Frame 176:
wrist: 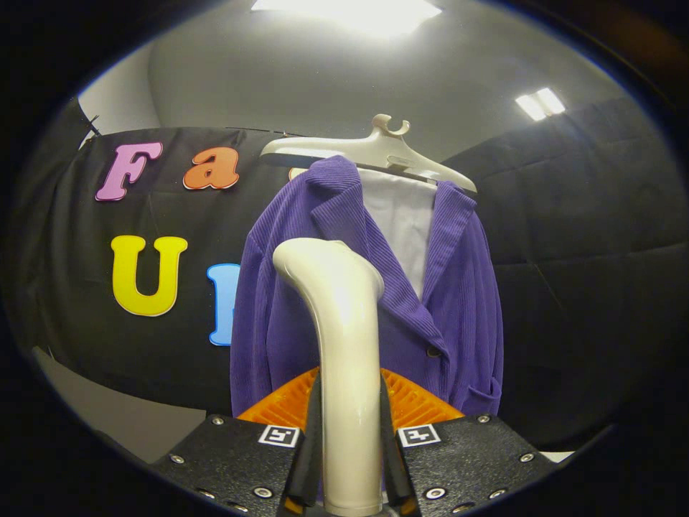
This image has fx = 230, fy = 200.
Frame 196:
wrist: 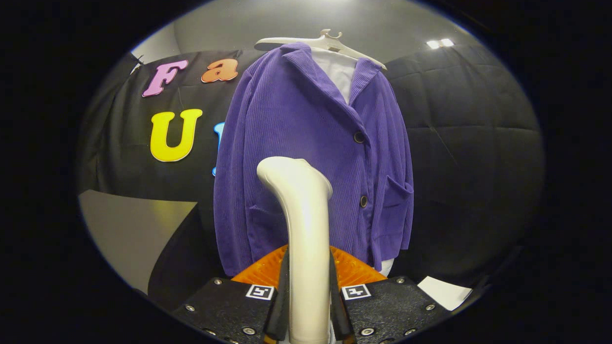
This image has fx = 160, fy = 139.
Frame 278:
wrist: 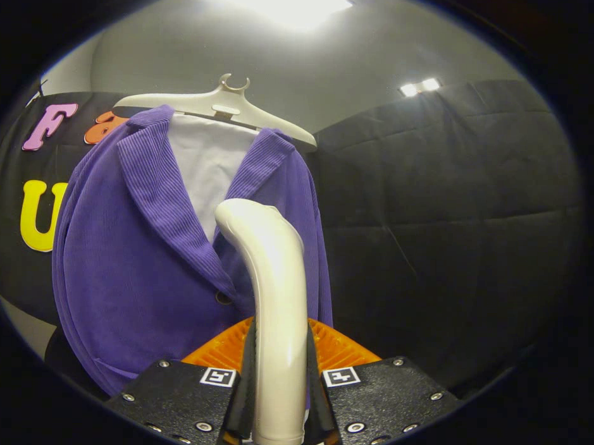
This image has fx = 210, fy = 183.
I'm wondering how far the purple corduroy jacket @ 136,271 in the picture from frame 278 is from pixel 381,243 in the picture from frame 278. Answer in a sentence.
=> The estimated distance from the purple corduroy jacket @ 136,271 in the picture from frame 278 to pixel 381,243 in the picture from frame 278 is 65.9 centimetres.
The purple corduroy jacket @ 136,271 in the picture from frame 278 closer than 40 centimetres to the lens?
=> yes
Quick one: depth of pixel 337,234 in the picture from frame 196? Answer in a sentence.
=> The depth of pixel 337,234 in the picture from frame 196 is 24.3 centimetres.
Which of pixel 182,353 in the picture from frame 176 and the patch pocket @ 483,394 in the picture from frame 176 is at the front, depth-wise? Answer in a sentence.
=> Weighing pixel 182,353 in the picture from frame 176 against the patch pocket @ 483,394 in the picture from frame 176 for camera distance, the nearer is the patch pocket @ 483,394 in the picture from frame 176.
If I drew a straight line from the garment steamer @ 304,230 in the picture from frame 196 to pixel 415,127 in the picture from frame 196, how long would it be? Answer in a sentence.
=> From the garment steamer @ 304,230 in the picture from frame 196 to pixel 415,127 in the picture from frame 196 it is 82.5 centimetres.
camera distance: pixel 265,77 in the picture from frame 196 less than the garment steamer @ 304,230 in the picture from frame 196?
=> no
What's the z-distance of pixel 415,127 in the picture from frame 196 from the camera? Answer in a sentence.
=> The depth at pixel 415,127 in the picture from frame 196 is 64.6 centimetres.
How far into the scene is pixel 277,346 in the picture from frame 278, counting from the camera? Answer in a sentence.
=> Looking through the camera, pixel 277,346 in the picture from frame 278 is about 9.4 centimetres away.
